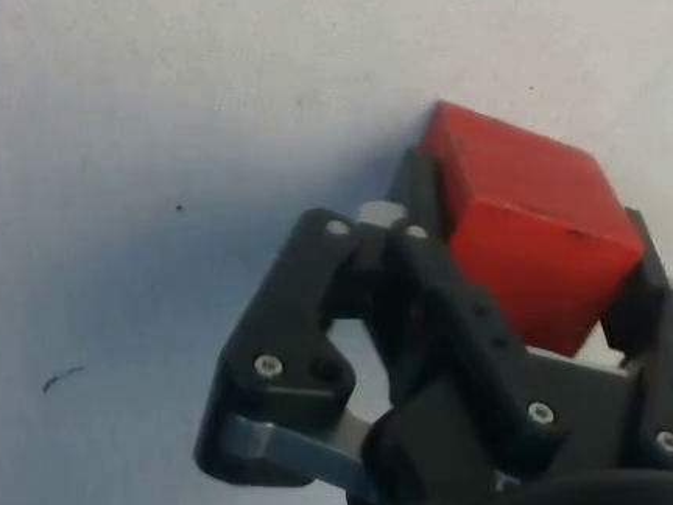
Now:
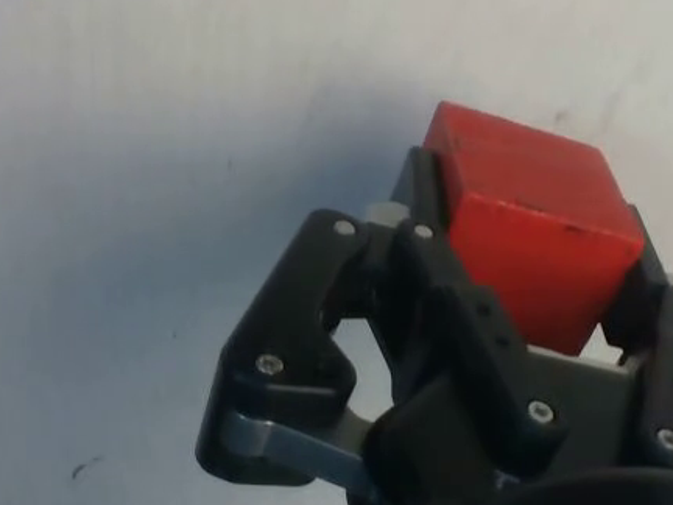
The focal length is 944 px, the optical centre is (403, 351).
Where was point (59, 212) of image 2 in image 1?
[23, 21]
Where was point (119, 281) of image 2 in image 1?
[104, 128]
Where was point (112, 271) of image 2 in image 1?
[96, 114]
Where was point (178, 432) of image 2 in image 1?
[180, 340]
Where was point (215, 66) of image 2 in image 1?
out of view
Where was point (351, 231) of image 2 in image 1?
moved
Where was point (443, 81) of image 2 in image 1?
out of view
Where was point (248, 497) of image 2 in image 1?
hidden
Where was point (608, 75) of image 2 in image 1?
out of view
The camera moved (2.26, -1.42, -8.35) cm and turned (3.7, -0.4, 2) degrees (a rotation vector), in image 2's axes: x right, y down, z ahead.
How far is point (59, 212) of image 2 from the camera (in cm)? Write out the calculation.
In image 1: (23, 21)
Lens distortion: small
Corrected for the turn = (23, 21) rotated by (-3.7, 0.4, -2) degrees = (28, 102)
Parallax in y = 102 - 212 = -110 px
Pixels from centre = 102 - 351 = -249 px
Depth = (focal length * move down - pixels from centre * move ahead) / parallax = (944 * (-1.42) - (-249) * (-8.35)) / (-110) = (-1340.48 - 2079.15) / (-110) = -3419.63 / (-110) = 31.1 cm
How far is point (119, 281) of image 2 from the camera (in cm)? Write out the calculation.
In image 1: (104, 128)
Lens distortion: small
Corrected for the turn = (104, 128) rotated by (-3.7, 0.4, -2) degrees = (109, 202)
Parallax in y = 202 - 281 = -79 px
Pixels from centre = 202 - 351 = -149 px
Depth = (focal length * move down - pixels from centre * move ahead) / parallax = (944 * (-1.42) - (-149) * (-8.35)) / (-79) = (-1340.48 - 1244.15) / (-79) = -2584.63 / (-79) = 32.7 cm
